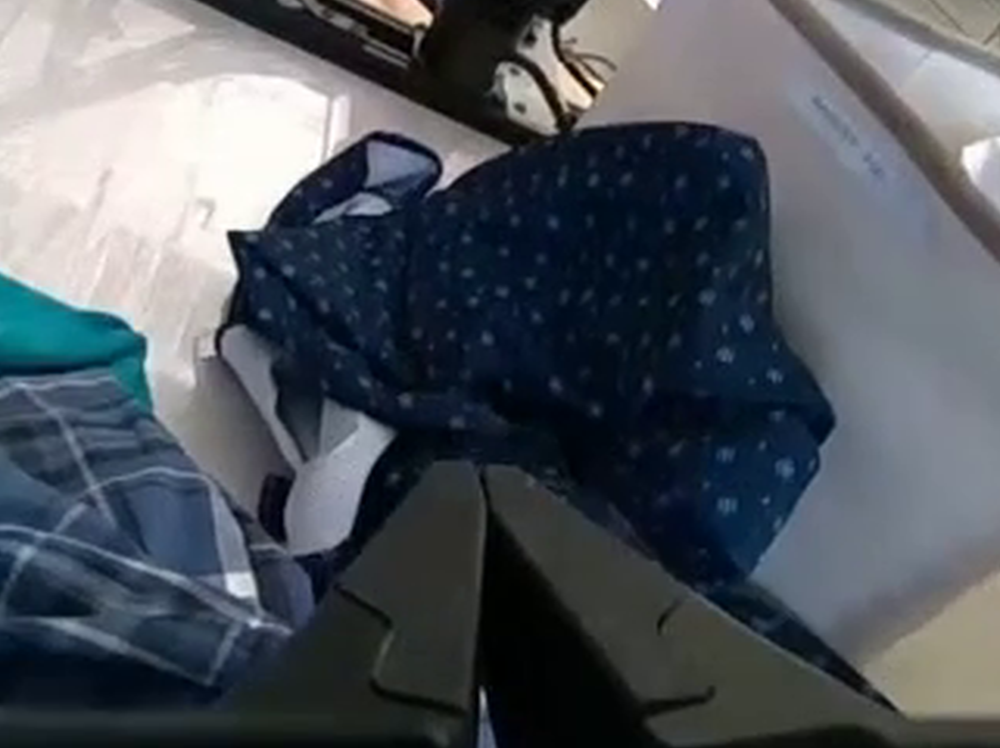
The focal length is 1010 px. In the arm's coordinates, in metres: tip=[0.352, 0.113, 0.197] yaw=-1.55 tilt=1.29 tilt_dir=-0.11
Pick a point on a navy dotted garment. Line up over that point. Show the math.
Navy dotted garment: pixel (602, 303)
Going straight down, the gripper lands: below the picture
Offset right in the picture ≈ 0.103 m
Offset up in the picture ≈ 0.200 m
Picture right, in the arm's axes = (cos(yaw), sin(yaw)) = (cos(-1.55), sin(-1.55)) = (0.021, -1.000)
Picture up, in the arm's axes = (-sin(yaw), cos(yaw)) = (1.000, 0.021)
Move = offset right × picture right + offset up × picture up = 0.103 × (0.021, -1.000) + 0.200 × (1.000, 0.021) = (0.202, -0.099) m
Goal = tip + move = (0.352, 0.113) + (0.202, -0.099) = (0.554, 0.014) m
Length of the move = √(0.202² + (-0.099)²) = 0.225 m
Lined up already (within 0.02 m)? 0.225 ≥ 0.02, so no
